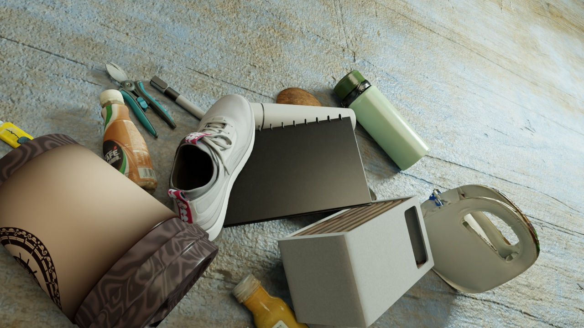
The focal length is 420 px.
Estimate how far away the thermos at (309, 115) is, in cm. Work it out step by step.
Edge pixels: (254, 116), (355, 116)
Actual size parallel to the image plane ≈ 18.6 cm
Apparent size = 355 - 254 = 101 px
Depth = focal length × actual size / apparent size = 420 × 18.6 / 101 = 77.3 cm
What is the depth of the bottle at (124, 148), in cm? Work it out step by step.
Edge pixels: (101, 92), (152, 194)
Actual size parallel to the image plane ≈ 16.3 cm
Apparent size = √((152 - 101)² + (194 - 92)²) = 114 px
Depth = focal length × actual size / apparent size = 420 × 16.3 / 114 = 60.1 cm
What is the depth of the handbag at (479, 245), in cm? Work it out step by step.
Edge pixels: (428, 240), (538, 240)
Actual size parallel to the image plane ≈ 19.9 cm
Apparent size = 538 - 428 = 110 px
Depth = focal length × actual size / apparent size = 420 × 19.9 / 110 = 76.0 cm
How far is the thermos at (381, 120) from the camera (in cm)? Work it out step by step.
Edge pixels: (343, 78), (418, 161)
Actual size parallel to the image plane ≈ 23.6 cm
Apparent size = √((418 - 343)² + (161 - 78)²) = 112 px
Depth = focal length × actual size / apparent size = 420 × 23.6 / 112 = 88.5 cm
